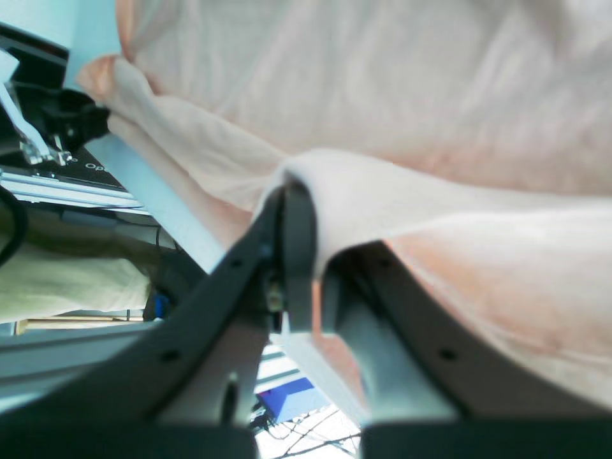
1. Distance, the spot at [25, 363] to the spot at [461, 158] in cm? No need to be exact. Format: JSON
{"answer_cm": 29}
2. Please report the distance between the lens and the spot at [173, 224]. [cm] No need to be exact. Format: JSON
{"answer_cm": 36}
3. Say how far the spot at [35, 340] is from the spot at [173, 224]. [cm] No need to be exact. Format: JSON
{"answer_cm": 15}
